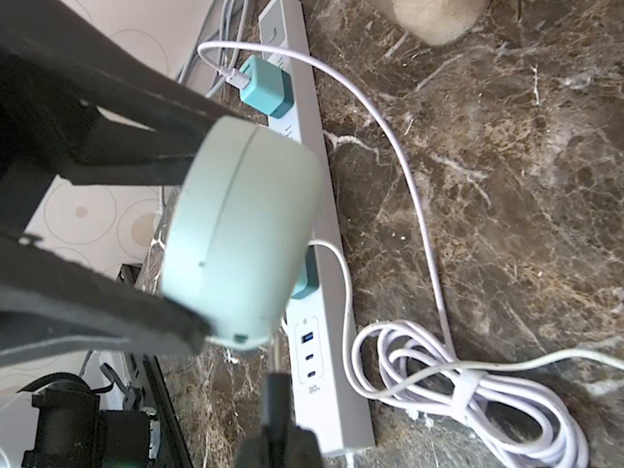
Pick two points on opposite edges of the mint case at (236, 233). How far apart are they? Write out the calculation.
True size ≈ 2.6 cm
Opposite edges: (172, 215), (306, 253)
Apparent size = √((306 − 172)² + (253 − 215)²) = 139 px
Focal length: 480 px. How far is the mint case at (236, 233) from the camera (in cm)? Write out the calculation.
Depth = focal length × true size / apparent size = 480 × 2.6 / 139 = 9.0 cm
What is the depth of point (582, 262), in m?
0.242
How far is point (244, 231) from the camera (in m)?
0.087
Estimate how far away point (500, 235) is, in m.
0.280
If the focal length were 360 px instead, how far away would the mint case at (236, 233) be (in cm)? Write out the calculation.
Depth = focal length × true size / apparent size = 360 × 2.6 / 139 = 6.7 cm
